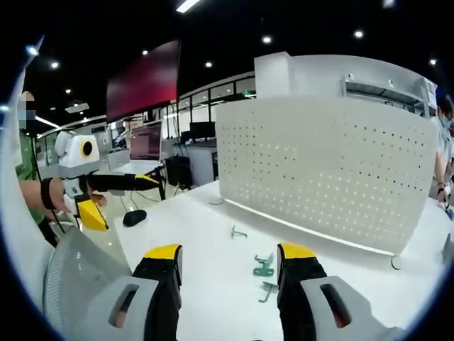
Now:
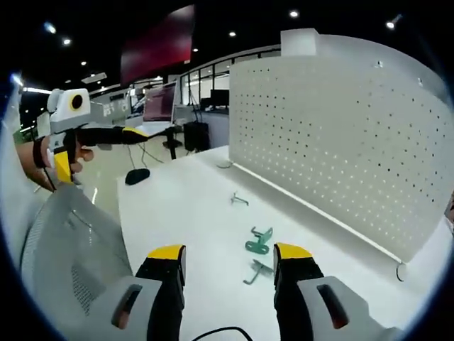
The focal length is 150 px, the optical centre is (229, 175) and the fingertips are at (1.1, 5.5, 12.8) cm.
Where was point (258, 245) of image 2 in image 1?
[264, 269]
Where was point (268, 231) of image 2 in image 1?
[270, 257]
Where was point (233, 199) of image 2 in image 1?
[233, 233]
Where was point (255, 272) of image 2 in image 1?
[267, 292]
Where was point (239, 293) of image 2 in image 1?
[252, 310]
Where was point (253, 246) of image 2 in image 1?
[260, 271]
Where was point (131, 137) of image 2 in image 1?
[143, 184]
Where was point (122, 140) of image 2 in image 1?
[134, 186]
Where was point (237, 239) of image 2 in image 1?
[243, 267]
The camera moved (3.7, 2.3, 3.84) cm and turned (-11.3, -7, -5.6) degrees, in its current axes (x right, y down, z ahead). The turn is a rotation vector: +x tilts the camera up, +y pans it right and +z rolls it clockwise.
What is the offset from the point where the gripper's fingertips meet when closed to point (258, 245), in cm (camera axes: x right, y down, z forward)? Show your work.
In image 1: (264, 269)
Lens distortion: too large to triangulate
Depth by eye ≈ 24.5 cm
Right of the camera ≈ 5.2 cm
Down from the camera ≈ 12.4 cm
From the fingertips = (right, down, depth) - fingertips = (5.2, 12.4, 24.5) - (1.1, 5.5, 12.8) = (4.1, 6.9, 11.7) cm
Would the fingertips close on that exact spot? no
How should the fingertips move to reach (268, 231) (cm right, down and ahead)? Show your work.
In image 1: (270, 257)
Lens distortion: too large to triangulate
Depth by eye ≈ 26.9 cm
Right of the camera ≈ 7.5 cm
Down from the camera ≈ 10.8 cm
From the fingertips = (right, down, depth) - fingertips = (7.5, 10.8, 26.9) - (1.1, 5.5, 12.8) = (6.4, 5.3, 14.1) cm
Would the fingertips close on that exact spot? no
